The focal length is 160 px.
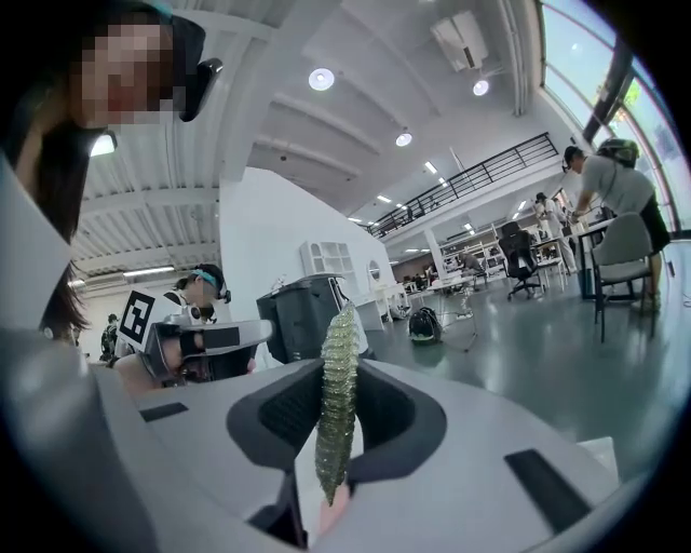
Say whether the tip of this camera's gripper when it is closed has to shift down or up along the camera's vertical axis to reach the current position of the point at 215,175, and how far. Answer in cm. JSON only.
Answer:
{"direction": "up", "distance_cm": 128.8}

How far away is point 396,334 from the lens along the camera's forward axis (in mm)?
2356

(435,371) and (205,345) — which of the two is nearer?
(205,345)

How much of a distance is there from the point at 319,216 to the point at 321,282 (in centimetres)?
235.0

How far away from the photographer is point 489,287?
10.545 feet

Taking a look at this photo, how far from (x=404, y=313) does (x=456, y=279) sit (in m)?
1.93

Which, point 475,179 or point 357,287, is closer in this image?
point 357,287

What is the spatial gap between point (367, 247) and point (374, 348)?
2656 millimetres

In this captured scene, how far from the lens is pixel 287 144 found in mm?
4291

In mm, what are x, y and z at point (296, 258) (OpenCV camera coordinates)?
(-745, -324, 2568)

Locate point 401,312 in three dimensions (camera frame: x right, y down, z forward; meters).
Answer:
(1.208, 0.700, 3.195)

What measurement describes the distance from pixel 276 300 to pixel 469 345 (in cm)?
192.1

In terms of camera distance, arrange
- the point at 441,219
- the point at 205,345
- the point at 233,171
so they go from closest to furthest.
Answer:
the point at 205,345 → the point at 233,171 → the point at 441,219

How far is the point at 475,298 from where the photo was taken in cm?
280.2

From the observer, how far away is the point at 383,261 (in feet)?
14.53

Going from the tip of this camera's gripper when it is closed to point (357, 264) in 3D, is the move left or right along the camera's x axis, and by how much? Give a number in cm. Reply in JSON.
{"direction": "right", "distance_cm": 35.2}

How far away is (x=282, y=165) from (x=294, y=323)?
6048 millimetres

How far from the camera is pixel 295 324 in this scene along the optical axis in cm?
126.2

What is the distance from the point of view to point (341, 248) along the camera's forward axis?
3178mm

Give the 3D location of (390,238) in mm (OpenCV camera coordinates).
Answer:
(1825, -1543, 5945)

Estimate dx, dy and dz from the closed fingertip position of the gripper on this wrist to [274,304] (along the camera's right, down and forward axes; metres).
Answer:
(-0.728, 0.223, 1.578)

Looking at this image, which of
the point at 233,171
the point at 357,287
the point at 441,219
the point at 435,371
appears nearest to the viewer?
the point at 435,371

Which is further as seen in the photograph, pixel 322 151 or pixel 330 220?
pixel 322 151

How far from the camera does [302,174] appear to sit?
5.70 metres

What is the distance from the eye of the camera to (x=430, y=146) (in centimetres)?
434.8

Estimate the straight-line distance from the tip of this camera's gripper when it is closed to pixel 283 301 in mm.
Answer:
1370

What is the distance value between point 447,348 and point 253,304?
6.476 ft
